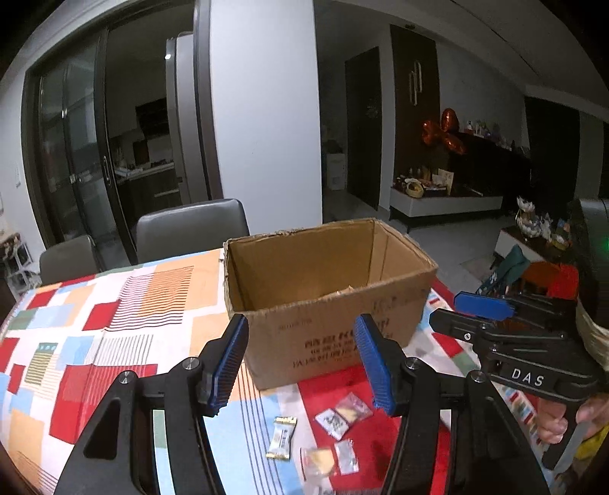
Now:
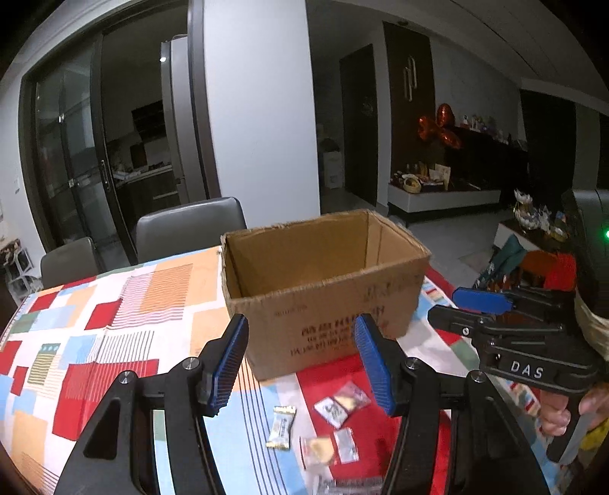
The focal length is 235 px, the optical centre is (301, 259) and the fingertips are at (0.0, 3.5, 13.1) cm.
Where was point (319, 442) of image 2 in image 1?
[320, 454]
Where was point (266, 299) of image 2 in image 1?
[270, 312]
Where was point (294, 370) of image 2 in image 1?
[295, 380]
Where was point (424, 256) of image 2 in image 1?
[431, 270]
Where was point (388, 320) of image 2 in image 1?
[392, 331]
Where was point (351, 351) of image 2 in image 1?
[354, 362]
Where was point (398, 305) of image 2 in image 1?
[403, 317]
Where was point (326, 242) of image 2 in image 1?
[330, 250]
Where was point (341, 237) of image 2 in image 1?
[345, 246]
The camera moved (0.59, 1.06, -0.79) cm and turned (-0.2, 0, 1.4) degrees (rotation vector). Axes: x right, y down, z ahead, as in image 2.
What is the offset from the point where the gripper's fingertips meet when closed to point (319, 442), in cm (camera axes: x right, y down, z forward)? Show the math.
Same point in image 1: (320, 454)
Lens distortion: too large to triangulate
Depth ≈ 19.8 cm
Right of the camera ≈ 2.0 cm
Down from the camera ≈ 20.1 cm
From the fingertips = (right, down, depth) - fingertips = (2.0, 20.1, 19.8) - (0.0, 3.5, 13.1) = (2.0, 16.6, 6.7) cm
Between the fingers? no
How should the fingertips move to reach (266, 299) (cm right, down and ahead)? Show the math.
Same point in image 1: (270, 312)
Lens distortion: too large to triangulate
Depth ≈ 20.4 cm
Right of the camera = (x - centre x) × depth / focal length = (266 - 301) × 20.4 / 235 = -3.0 cm
Down from the camera = (y - centre y) × depth / focal length = (299 - 259) × 20.4 / 235 = 3.5 cm
From the fingertips = (right, down, depth) - fingertips = (-3.0, 3.5, 20.4) - (0.0, 3.5, 13.1) = (-3.0, 0.0, 7.3) cm
Between the fingers? no
